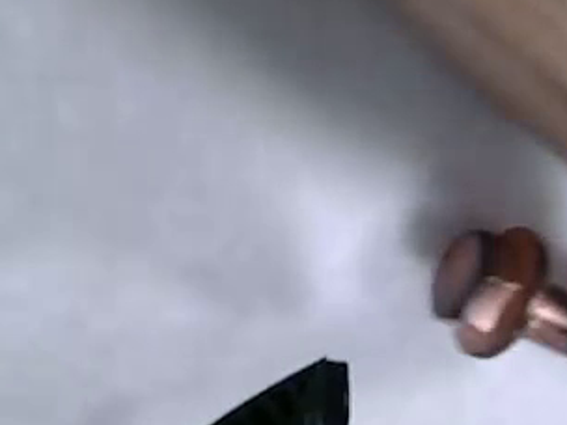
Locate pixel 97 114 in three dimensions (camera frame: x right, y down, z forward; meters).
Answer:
(-0.027, -0.014, 0.130)

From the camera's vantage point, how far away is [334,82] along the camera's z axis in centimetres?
13.2

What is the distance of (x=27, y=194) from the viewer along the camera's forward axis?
13.2 centimetres

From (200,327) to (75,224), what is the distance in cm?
2.5

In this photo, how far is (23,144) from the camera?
13.0 cm

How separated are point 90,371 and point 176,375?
0.044ft

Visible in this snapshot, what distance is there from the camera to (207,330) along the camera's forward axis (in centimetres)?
13.9

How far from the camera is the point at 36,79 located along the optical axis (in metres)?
0.129

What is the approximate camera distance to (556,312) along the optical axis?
0.136 metres

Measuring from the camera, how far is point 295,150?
0.133 metres

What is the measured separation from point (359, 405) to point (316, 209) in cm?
3.5

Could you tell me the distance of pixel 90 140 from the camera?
13.1cm

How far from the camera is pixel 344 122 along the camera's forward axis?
0.133 m

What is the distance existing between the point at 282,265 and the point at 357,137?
0.078 feet

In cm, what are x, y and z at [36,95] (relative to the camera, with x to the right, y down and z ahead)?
(-3.5, -1.7, 12.9)

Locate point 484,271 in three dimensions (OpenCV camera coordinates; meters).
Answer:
(0.032, 0.009, 0.132)

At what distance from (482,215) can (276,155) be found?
35mm

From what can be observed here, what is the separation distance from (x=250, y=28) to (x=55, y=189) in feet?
0.124
